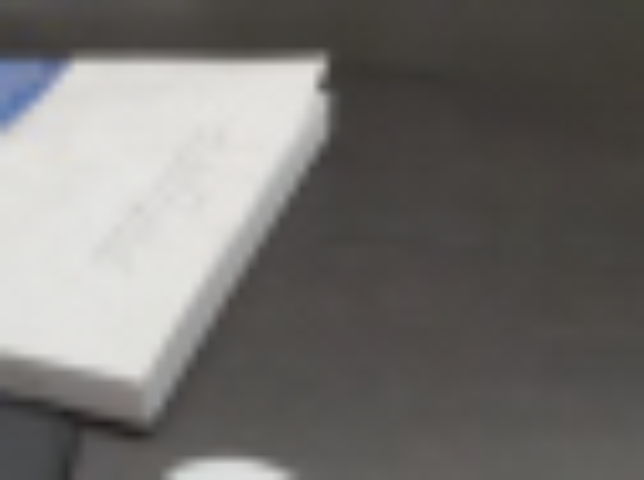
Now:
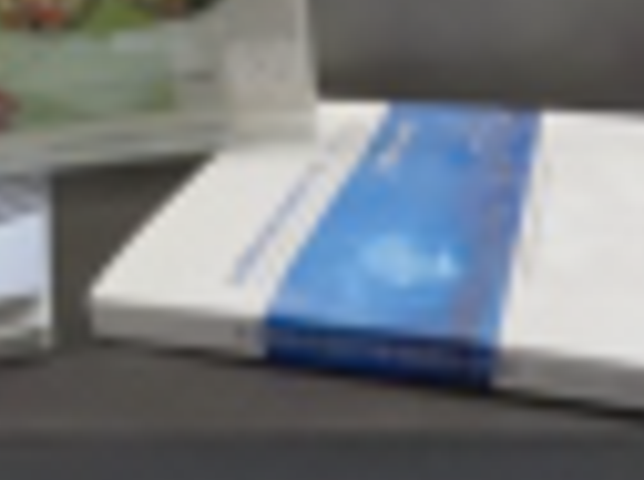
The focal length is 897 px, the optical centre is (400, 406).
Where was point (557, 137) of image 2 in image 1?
[69, 86]
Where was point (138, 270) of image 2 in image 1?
out of view
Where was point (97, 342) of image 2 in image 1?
out of view
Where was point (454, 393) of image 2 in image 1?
out of view
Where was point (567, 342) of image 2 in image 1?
out of view
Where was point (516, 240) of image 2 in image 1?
out of view
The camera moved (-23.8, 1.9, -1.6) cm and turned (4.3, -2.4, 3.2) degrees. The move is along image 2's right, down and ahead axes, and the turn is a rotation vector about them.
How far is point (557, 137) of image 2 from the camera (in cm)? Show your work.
Same point in image 1: (69, 86)
Lens distortion: too large to triangulate
Depth ≈ 44.2 cm
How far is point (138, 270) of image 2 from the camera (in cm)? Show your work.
Same point in image 1: out of view, so can't triangulate
Depth ≈ 34.1 cm
